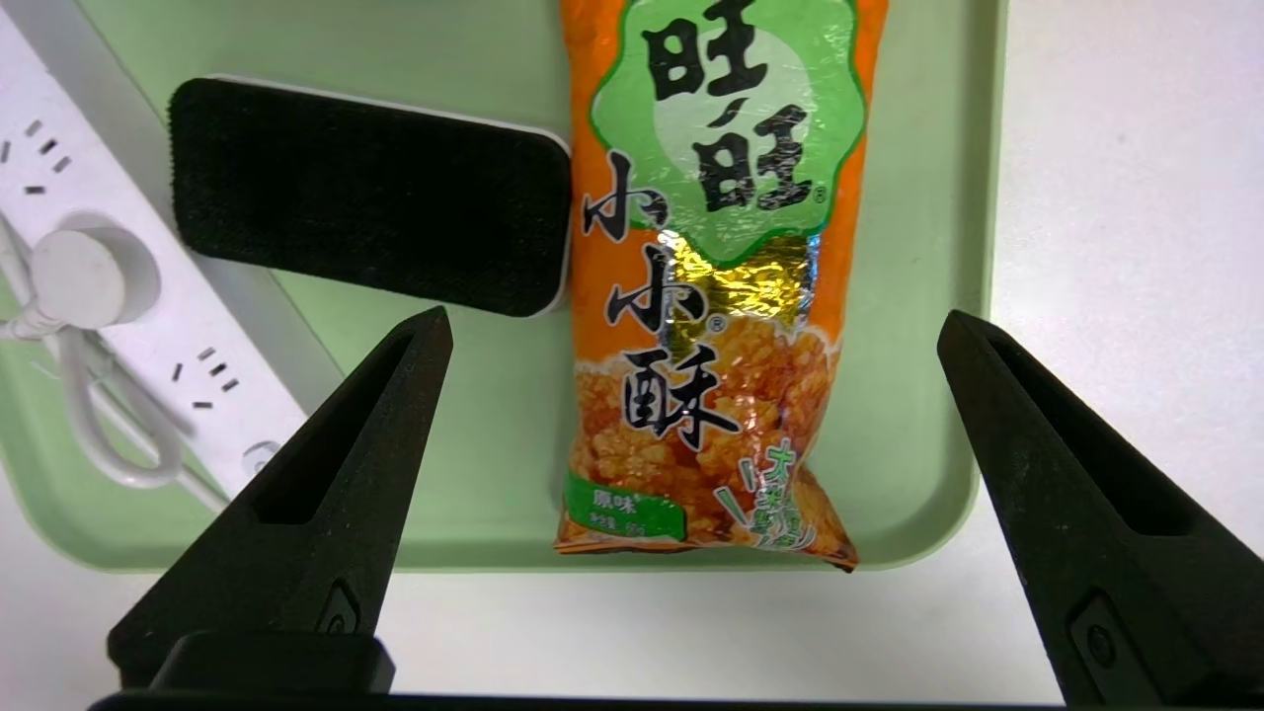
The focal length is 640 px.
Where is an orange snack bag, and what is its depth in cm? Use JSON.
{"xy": [722, 85], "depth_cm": 15.9}
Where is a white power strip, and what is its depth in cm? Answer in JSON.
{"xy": [221, 352], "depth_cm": 21.3}
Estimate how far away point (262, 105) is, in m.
0.185
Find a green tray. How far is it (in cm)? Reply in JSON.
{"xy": [361, 47], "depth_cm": 20.9}
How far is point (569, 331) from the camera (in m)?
0.229
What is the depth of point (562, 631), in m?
0.269
